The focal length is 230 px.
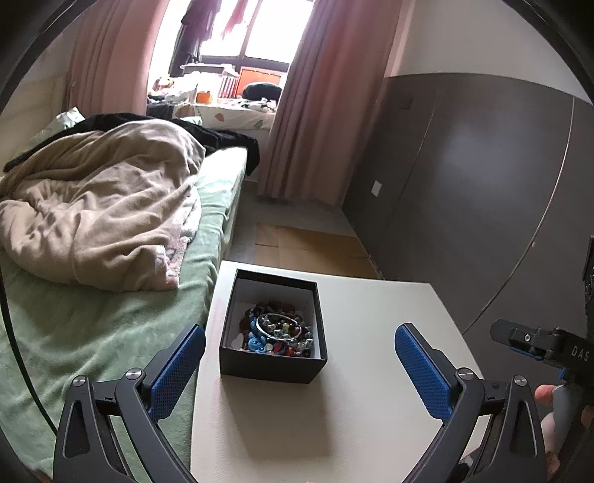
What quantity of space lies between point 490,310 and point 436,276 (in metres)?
0.301

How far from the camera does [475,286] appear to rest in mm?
613

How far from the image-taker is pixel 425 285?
1.462 ft

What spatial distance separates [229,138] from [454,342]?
47.20 inches

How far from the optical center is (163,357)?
0.243 feet

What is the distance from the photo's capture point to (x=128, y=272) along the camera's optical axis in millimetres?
255

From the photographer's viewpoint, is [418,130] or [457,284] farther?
[418,130]

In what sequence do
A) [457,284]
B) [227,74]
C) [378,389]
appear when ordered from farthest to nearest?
[227,74] > [457,284] > [378,389]

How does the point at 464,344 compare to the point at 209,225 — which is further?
the point at 209,225

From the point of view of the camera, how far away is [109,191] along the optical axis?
1.060 ft

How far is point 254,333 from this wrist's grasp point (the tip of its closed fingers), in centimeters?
12.5

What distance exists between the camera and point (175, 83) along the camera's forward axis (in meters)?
1.559

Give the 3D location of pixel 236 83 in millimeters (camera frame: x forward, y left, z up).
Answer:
(1700, 612, 1711)

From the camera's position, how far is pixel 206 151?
840mm

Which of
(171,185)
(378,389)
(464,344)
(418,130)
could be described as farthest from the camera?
(418,130)

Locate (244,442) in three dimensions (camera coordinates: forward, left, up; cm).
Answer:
(16.0, 5.1, -17.5)

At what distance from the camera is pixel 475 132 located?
592 mm

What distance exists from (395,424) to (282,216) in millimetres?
1405

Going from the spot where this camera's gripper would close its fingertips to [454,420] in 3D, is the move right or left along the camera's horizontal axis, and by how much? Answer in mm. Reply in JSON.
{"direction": "right", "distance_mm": 46}

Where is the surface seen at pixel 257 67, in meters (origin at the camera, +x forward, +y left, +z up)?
(1.725, 0.428, 1.981)

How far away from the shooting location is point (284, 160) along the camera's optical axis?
1453 millimetres

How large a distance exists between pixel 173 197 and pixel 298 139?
1.197 metres

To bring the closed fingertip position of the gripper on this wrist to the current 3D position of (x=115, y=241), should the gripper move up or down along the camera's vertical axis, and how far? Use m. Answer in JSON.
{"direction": "up", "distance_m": 0.059}

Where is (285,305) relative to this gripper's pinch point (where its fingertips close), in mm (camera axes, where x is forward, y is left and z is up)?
(169, 17, -28)

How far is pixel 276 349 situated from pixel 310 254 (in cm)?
102.2

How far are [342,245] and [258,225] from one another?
0.527 metres

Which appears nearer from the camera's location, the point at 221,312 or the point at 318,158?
the point at 221,312
